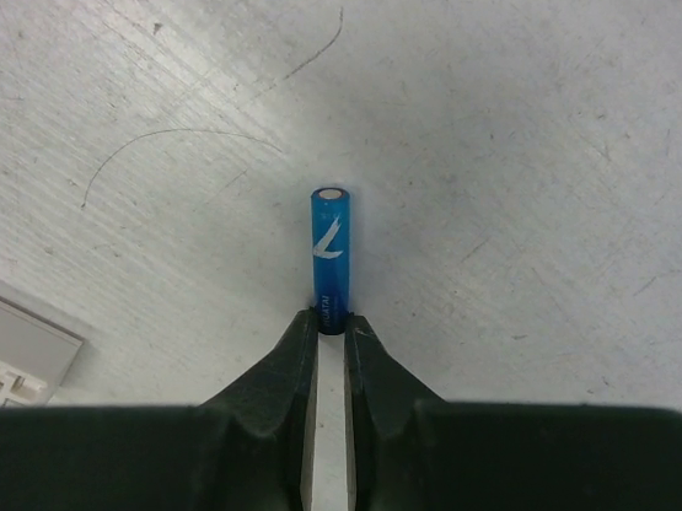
Q1. Depth check: which is nearer the camera, point (570, 269) or the desk located at (540, 119)?
A1. The desk located at (540, 119)

Q2. Depth check: which is nearer the camera, point (42, 12) or point (3, 232)?
A2. Point (42, 12)

Q3. Depth check: which is nearer the camera, point (145, 112) or point (278, 292)?
A3. Point (145, 112)

Q4. How far away does point (259, 236) sit from the point where this was shot?
A4. 13.8 centimetres

Q5. I'm wondering how far the desk located at (540, 119) is from point (270, 108).
A5. 6.7 centimetres

Q6. Could you check if point (270, 108) is closer to the camera than 18 centimetres? Return a boolean.
A6. True

